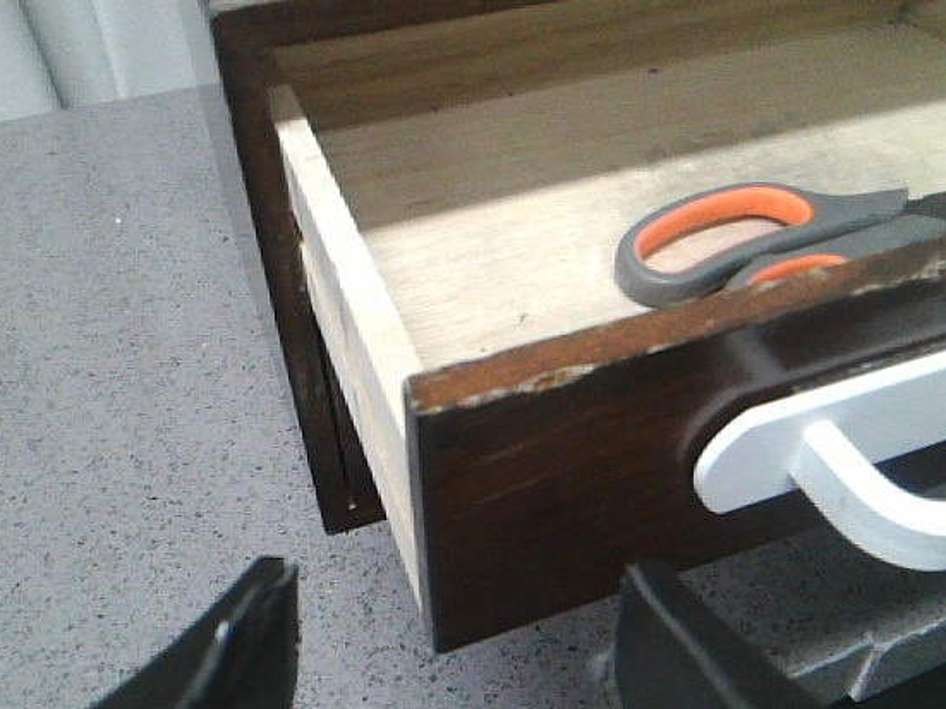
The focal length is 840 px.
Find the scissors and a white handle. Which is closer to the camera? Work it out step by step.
Scissors: at (828, 230), depth: about 28.6 cm
White handle: at (794, 442), depth: about 17.1 cm
Comparison: 17.1 < 28.6
Closer to the camera: white handle
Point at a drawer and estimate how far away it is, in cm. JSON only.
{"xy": [454, 172], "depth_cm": 32.5}
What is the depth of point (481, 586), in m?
0.178
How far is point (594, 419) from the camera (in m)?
0.154
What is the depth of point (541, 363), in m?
0.146
